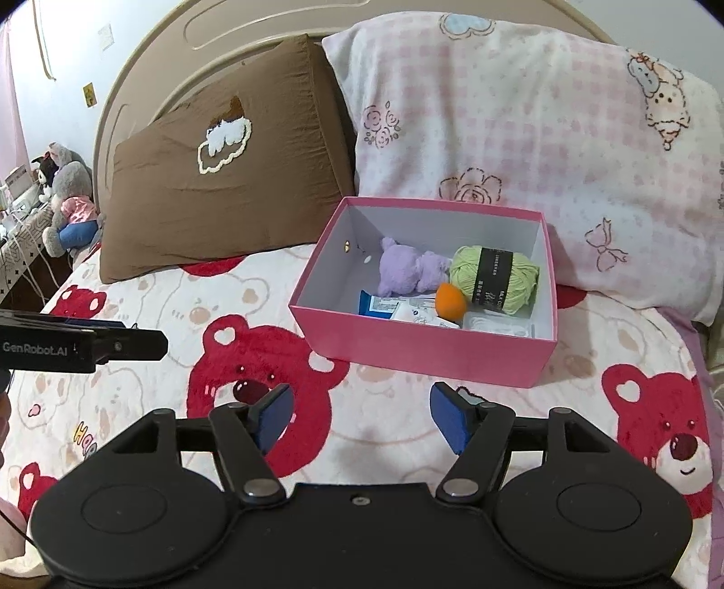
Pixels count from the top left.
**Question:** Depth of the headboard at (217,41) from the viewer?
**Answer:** around 45.2cm

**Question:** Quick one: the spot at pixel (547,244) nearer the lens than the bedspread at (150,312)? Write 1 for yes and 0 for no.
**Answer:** 1

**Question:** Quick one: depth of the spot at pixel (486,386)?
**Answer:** around 37.7cm

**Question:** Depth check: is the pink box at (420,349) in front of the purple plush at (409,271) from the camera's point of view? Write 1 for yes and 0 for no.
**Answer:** 1

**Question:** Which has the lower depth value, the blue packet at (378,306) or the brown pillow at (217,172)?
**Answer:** the blue packet

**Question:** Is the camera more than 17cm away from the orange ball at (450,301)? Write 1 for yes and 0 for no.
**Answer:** 1

